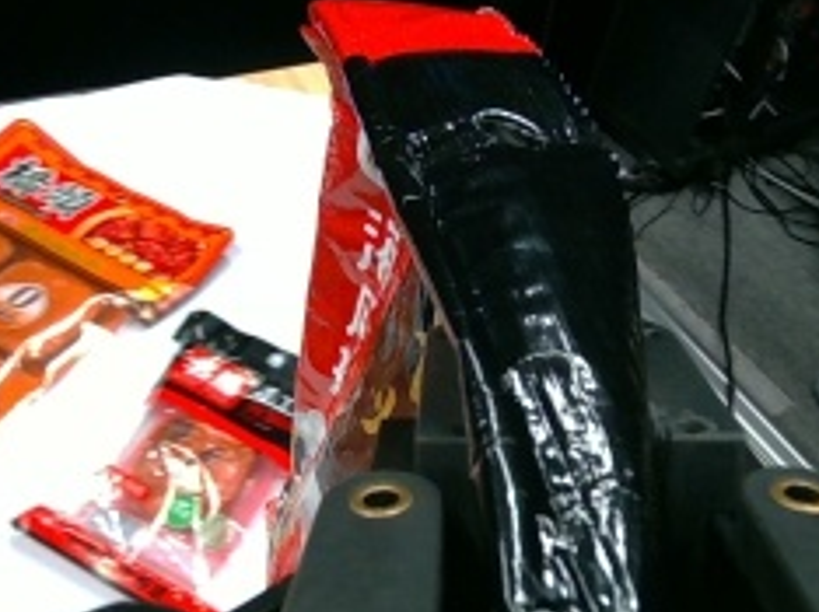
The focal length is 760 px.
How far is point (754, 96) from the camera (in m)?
1.75
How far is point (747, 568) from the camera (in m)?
0.07
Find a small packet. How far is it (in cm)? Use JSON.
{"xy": [162, 515], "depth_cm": 36.6}
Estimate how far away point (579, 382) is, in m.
0.08
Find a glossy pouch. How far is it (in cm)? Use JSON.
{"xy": [519, 295], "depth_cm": 8.4}
